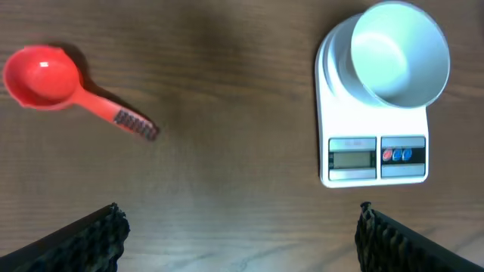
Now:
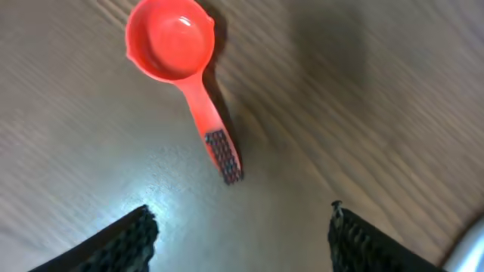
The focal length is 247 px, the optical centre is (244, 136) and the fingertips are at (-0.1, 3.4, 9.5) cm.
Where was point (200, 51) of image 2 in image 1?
[72, 75]
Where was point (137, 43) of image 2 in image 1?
[23, 95]
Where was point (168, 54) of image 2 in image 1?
[52, 90]
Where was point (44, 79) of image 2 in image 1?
out of view
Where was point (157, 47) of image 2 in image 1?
[41, 91]
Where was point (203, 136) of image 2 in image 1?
[112, 121]
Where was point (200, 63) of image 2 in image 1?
[75, 82]
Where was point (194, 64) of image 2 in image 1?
[73, 85]
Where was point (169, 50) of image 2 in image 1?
[51, 87]
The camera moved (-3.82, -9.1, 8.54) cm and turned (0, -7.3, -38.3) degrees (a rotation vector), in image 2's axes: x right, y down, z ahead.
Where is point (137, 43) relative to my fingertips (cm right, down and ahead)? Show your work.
Same point in image 1: (23, 95)
Lens distortion: small
Corrected for the turn = (23, 95) rotated by (0, 7.3, 38.3) degrees = (136, -9)
Shift in y = -9 − 43 = -52 px
Pixels from centre = -9 − 136 = -145 px
Depth = (focal length × move down − pixels from centre × move ahead) ÷ shift = (247 × (-9.1) − (-145) × 8.54) ÷ (-52) = (-2247.7 − (-1238.3)) ÷ (-52) = -1009.4 ÷ (-52) = 19.4 cm
Right of the camera = (x − centre x) × depth ÷ focal length = (137 − 244) × 19.4 ÷ 247 = -8.4 cm
Down from the camera = (y − centre y) × depth ÷ focal length = (43 − 136) × 19.4 ÷ 247 = -7.3 cm
Offset = (right, down, depth) − fingertips = (-8.4, -7.3, 19.4) − (-0.1, 3.4, 9.5) = (-8.3, -10.7, 9.9) cm
Between the fingers? no
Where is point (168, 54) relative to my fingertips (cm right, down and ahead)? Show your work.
Same point in image 1: (52, 90)
Lens distortion: small
Corrected for the turn = (52, 90) rotated by (0, 7.3, 38.3) degrees = (159, 2)
Shift in y = 2 − 54 = -52 px
Pixels from centre = 2 − 136 = -134 px
Depth = (focal length × move down − pixels from centre × move ahead) ÷ shift = (247 × (-9.1) − (-134) × 8.54) ÷ (-52) = (-2247.7 − (-1144.36)) ÷ (-52) = -1103.34 ÷ (-52) = 21.2 cm
Right of the camera = (x − centre x) × depth ÷ focal length = (168 − 244) × 21.2 ÷ 247 = -6.5 cm
Down from the camera = (y − centre y) × depth ÷ focal length = (54 − 136) × 21.2 ÷ 247 = -7.0 cm
Offset = (right, down, depth) − fingertips = (-6.5, -7.0, 21.2) − (-0.1, 3.4, 9.5) = (-6.4, -10.4, 11.7) cm
Between the fingers? no
